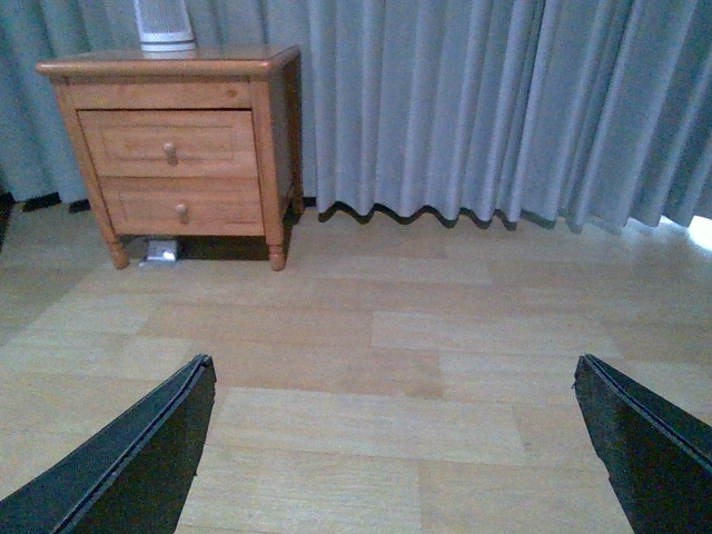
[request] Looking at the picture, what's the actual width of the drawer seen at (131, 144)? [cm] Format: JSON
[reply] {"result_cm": 13.7}
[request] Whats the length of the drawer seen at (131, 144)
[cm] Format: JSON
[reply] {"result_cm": 36.3}
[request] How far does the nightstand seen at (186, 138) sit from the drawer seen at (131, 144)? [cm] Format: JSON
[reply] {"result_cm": 12.3}
